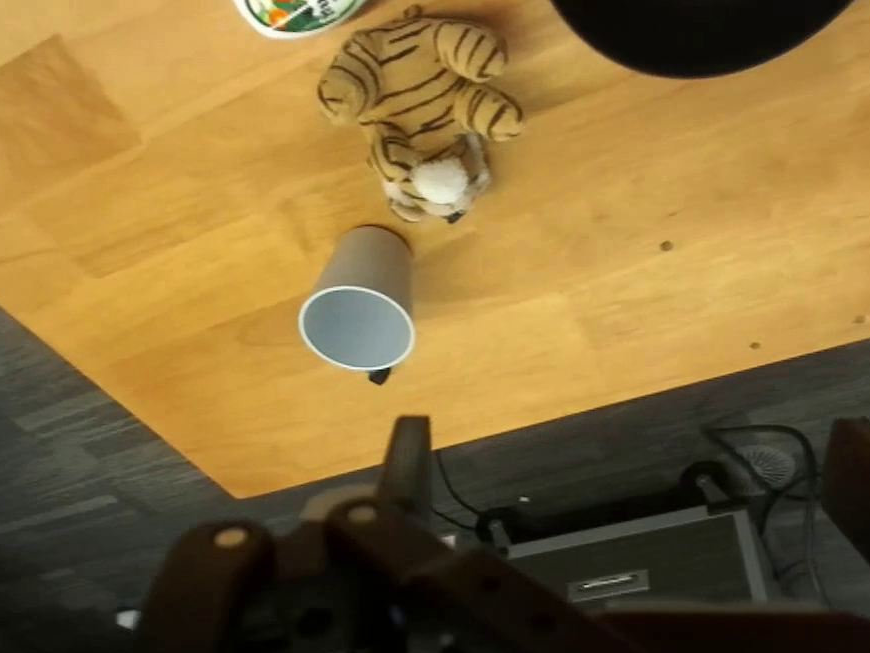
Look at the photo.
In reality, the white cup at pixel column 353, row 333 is 0.072 m wide.
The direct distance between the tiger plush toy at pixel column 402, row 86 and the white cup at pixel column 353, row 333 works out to 0.193 m.
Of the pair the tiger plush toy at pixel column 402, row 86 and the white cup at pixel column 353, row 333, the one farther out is the white cup.
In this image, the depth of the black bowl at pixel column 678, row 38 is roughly 0.384 m.
